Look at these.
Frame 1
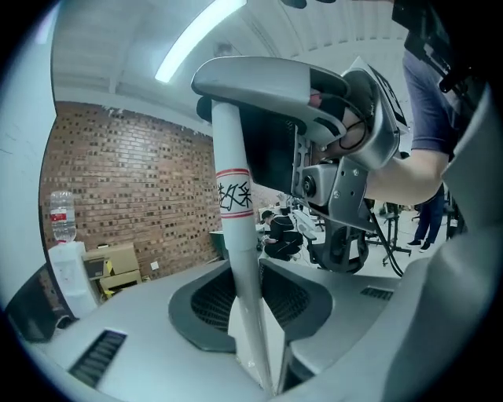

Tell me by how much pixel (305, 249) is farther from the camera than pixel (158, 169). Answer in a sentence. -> The range offset of pixel (305, 249) beyond pixel (158, 169) is 0.70 m.
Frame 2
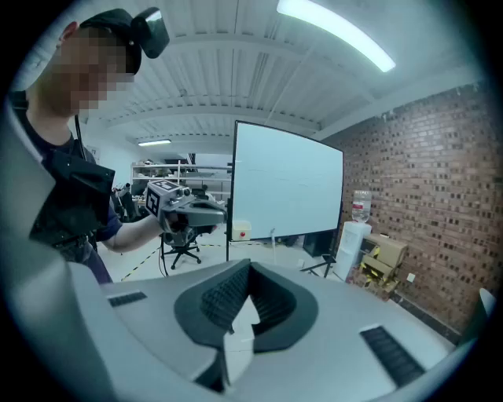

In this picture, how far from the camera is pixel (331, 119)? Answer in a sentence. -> Measured from the camera, pixel (331, 119) is 1.96 m away.
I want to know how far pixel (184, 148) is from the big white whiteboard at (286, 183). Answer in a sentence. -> The real-world distance between pixel (184, 148) and the big white whiteboard at (286, 183) is approximately 4.37 m.
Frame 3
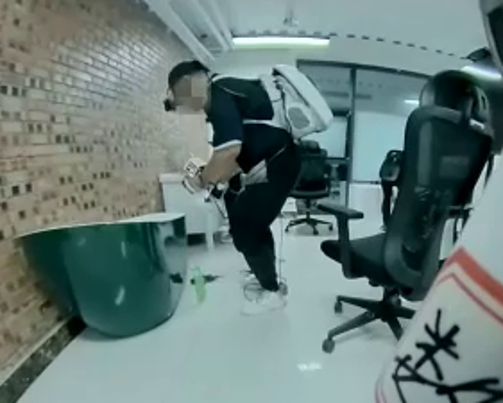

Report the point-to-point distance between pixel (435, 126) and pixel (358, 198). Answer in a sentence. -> The segment joining pixel (435, 126) and pixel (358, 198) has a length of 4.13 m.
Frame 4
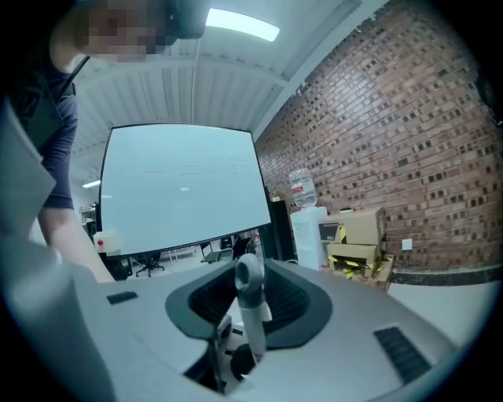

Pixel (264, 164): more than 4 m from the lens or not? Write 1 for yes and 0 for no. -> 0
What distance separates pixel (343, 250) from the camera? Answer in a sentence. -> Pixel (343, 250) lies at roughly 0.74 m from the camera.
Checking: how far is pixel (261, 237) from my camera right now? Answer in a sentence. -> The camera depth at pixel (261, 237) is 1.99 m.
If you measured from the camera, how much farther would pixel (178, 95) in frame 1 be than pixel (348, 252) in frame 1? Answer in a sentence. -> From the viewpoint, pixel (178, 95) in frame 1 is farther than pixel (348, 252) in frame 1 by approximately 0.71 m.
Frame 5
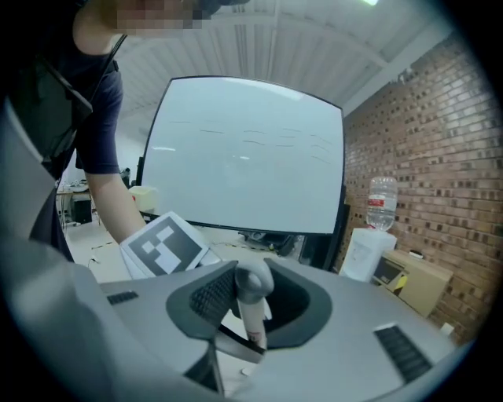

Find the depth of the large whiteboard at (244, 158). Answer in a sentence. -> The depth of the large whiteboard at (244, 158) is 0.57 m.
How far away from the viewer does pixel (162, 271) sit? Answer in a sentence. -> Pixel (162, 271) sits 0.08 m from the camera.
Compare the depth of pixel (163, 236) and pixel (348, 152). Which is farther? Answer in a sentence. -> Depth comparison of pixel (163, 236) and pixel (348, 152): the farther is pixel (348, 152).
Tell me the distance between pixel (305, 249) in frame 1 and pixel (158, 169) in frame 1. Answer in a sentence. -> The straight-line distance between pixel (305, 249) in frame 1 and pixel (158, 169) in frame 1 is 2.83 m.
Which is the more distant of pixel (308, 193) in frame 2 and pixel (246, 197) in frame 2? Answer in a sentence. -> Between pixel (246, 197) in frame 2 and pixel (308, 193) in frame 2, the one that lies farther from the camera is pixel (308, 193) in frame 2.
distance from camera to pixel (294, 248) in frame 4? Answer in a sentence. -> The image puts pixel (294, 248) in frame 4 at a depth of 1.81 m.
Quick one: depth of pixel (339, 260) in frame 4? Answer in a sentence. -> The image puts pixel (339, 260) in frame 4 at a depth of 0.75 m.
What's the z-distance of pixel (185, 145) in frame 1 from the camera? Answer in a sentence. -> The z-distance from the camera to pixel (185, 145) in frame 1 is 1.76 m.
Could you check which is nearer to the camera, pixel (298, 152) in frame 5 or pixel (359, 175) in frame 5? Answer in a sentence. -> Measured from the camera, the closer of pixel (298, 152) in frame 5 and pixel (359, 175) in frame 5 is pixel (298, 152) in frame 5.
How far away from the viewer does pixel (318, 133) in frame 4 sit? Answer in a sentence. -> Relative to the camera, pixel (318, 133) in frame 4 sits at a depth of 1.17 m.
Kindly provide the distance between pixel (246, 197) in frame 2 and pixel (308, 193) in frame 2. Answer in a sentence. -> As the crow flies, pixel (246, 197) in frame 2 to pixel (308, 193) in frame 2 is 0.57 m.
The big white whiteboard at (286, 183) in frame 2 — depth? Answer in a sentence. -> The distance between the lens and the big white whiteboard at (286, 183) in frame 2 is 0.94 m.
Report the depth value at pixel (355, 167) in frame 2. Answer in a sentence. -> Measured from the camera, pixel (355, 167) in frame 2 is 1.55 m away.
